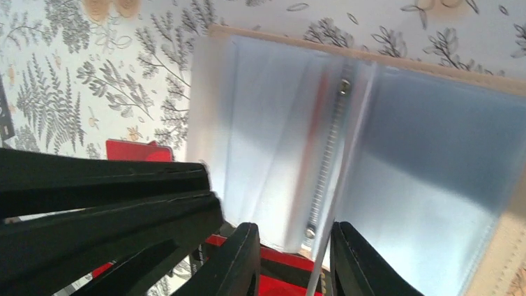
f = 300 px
[request] Could you work out how far sideways the hand needs to shift to line up with the card holder seen at [416, 149]? Tell me briefly.
[reply] 45 millimetres right or so.
[request] Forward distance along the gripper's pointing direction, fingertips to the card holder seen at [416, 149]? Tell me briefly.
[reply] 31 millimetres in the pointing direction.
